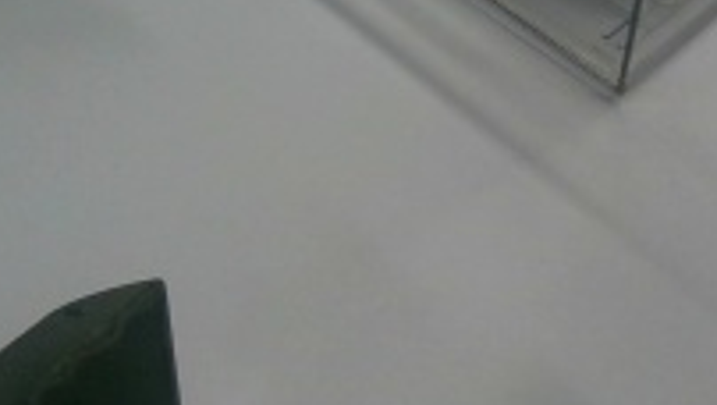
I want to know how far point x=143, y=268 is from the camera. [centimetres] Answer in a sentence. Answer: The distance from the camera to point x=143, y=268 is 18.3 cm.
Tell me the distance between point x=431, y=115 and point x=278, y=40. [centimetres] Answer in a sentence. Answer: The estimated distance from point x=278, y=40 to point x=431, y=115 is 5.0 cm.
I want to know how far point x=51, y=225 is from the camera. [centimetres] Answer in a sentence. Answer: From where the picture was taken, point x=51, y=225 is about 19.4 cm away.
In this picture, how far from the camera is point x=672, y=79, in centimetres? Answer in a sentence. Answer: The z-distance from the camera to point x=672, y=79 is 18.9 cm.
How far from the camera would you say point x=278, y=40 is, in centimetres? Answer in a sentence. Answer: Point x=278, y=40 sits 21.7 cm from the camera.
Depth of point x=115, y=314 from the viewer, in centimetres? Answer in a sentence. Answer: The range from the camera to point x=115, y=314 is 8.1 cm.
